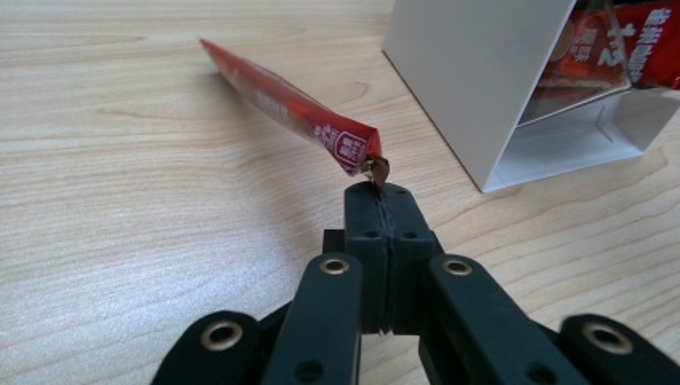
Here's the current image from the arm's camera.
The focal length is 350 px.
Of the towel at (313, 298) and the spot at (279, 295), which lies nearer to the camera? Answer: No towel in view
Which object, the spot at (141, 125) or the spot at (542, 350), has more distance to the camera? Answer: spot at (141, 125)
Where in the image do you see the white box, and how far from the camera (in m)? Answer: (472, 76), 0.168 m
